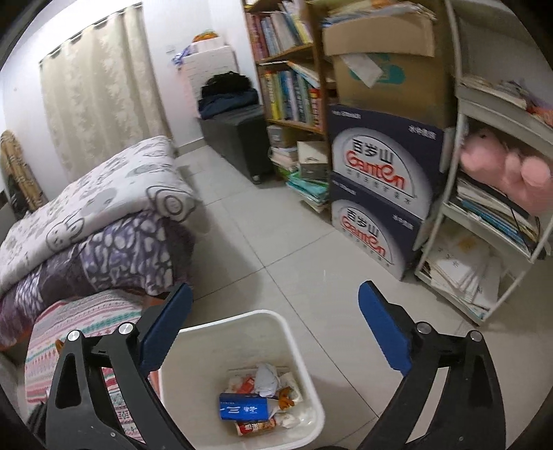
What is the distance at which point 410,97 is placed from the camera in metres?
0.336

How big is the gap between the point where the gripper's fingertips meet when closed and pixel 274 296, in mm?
551

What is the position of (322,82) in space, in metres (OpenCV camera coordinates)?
(0.141, -0.447, 0.541)

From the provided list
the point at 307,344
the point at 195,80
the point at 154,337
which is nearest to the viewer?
the point at 154,337

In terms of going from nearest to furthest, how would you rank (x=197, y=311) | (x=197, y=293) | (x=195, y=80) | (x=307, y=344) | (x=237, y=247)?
(x=307, y=344) → (x=197, y=311) → (x=197, y=293) → (x=237, y=247) → (x=195, y=80)

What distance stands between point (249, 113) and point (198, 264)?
2.950ft

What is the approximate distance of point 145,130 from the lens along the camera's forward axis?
186.8 cm

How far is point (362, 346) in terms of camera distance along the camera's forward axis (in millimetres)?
471

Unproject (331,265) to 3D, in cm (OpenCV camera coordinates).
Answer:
(18.6, 13.3, 70.4)

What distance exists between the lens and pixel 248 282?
2.326 feet

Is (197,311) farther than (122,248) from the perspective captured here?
Yes

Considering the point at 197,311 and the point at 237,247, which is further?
the point at 237,247

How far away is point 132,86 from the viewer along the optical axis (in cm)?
152.5

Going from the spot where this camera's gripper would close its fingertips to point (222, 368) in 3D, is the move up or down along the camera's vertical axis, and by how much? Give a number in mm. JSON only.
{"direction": "down", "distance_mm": 290}

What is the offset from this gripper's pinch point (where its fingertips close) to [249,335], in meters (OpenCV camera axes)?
(-0.050, 0.156, 0.211)

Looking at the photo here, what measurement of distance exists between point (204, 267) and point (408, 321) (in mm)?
808

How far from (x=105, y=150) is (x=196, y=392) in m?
2.562

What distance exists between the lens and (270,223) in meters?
0.938

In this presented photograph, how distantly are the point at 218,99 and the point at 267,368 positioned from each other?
5.791 feet

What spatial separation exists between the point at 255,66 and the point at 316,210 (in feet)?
2.498

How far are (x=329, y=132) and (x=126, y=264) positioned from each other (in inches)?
27.58

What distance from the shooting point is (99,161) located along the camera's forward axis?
1726 mm

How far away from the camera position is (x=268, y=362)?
42.0cm

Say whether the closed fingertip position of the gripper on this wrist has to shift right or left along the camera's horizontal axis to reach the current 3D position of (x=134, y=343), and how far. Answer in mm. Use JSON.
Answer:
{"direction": "left", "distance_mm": 55}

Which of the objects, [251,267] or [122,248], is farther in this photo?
[251,267]

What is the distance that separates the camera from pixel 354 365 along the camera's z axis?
0.435m

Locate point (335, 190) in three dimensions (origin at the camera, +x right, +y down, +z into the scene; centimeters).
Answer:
(20.6, -12.7, 71.9)
